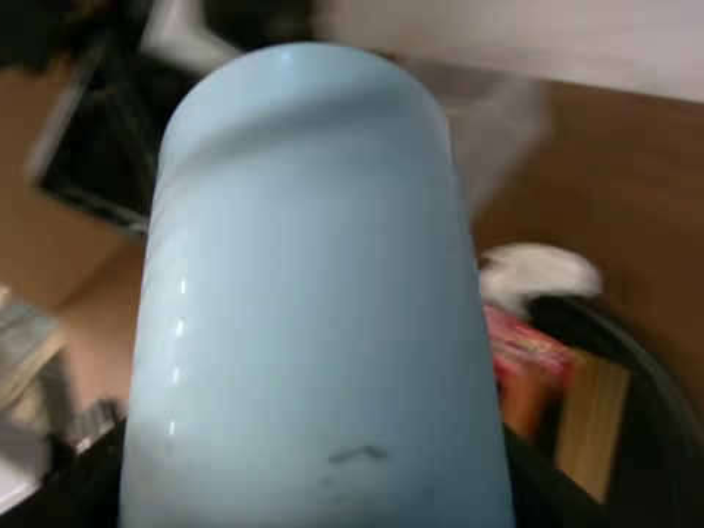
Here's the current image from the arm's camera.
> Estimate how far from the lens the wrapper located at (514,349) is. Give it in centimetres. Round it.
45
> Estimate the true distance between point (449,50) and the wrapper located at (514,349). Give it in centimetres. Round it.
56
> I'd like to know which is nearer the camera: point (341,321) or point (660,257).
point (341,321)
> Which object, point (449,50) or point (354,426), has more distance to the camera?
point (449,50)
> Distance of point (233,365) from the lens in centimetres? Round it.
7
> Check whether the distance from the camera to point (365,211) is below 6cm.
No.
